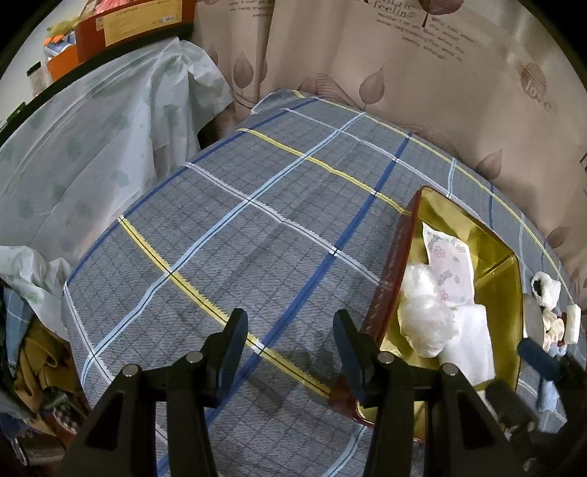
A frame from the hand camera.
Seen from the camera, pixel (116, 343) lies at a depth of 13.9 cm.
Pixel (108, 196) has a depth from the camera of 47.1 cm.
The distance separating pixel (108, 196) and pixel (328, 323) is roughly 65.5 cm.
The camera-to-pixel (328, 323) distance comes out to 17.3 cm.
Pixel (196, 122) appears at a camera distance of 61.8 cm.
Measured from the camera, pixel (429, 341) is 13.6 cm away.
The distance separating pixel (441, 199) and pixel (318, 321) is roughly 19.1 cm.
